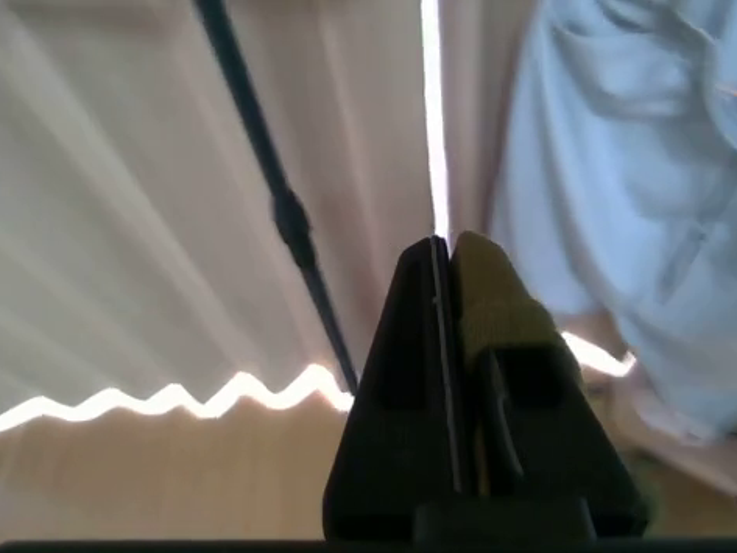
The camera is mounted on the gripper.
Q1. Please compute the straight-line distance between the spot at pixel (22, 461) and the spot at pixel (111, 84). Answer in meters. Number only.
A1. 1.216

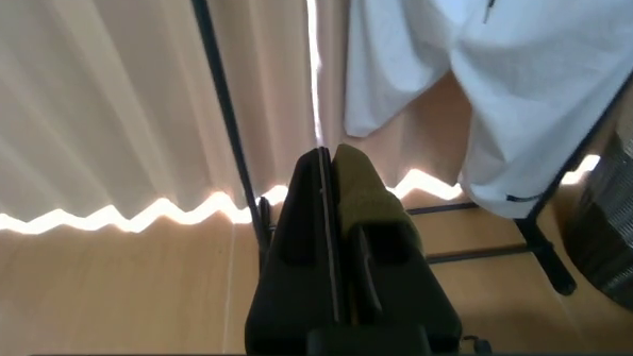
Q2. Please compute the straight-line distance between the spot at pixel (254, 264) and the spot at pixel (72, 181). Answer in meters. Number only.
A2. 0.609

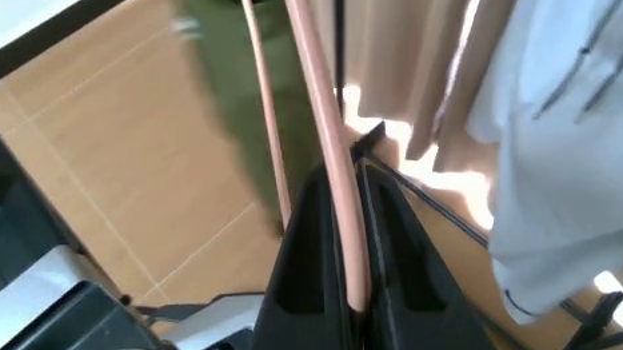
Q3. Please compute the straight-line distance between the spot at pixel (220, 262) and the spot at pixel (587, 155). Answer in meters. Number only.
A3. 1.025

